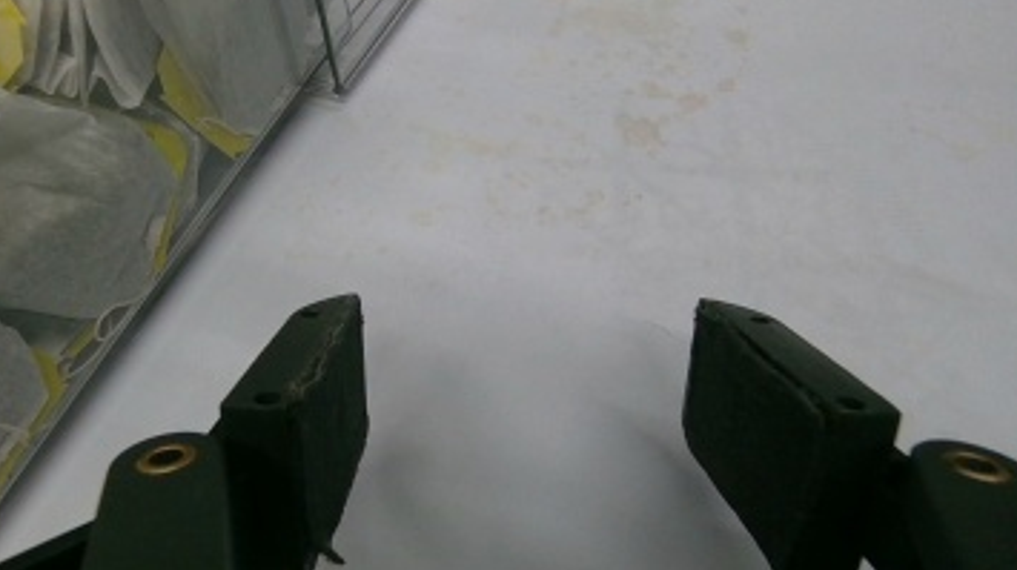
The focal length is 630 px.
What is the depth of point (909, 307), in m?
0.129
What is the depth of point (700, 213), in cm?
14.3
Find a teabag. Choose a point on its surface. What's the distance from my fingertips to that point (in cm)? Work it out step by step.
Where the fingertips would meet: pixel (523, 359), depth ≈ 11.2 cm
Teabag: pixel (35, 244), depth ≈ 10.3 cm
Forward = object depth − fingertip depth = 10.3 − 11.2 = -0.9 cm
Right of the fingertips ≈ -8.2 cm
Down from the fingertips ≈ -2.0 cm
Total distance = √(forward² + right² + down²) = √((-0.9)² + (-8.2)² + (-2.0)²) = 8.5 cm
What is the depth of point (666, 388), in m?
0.121
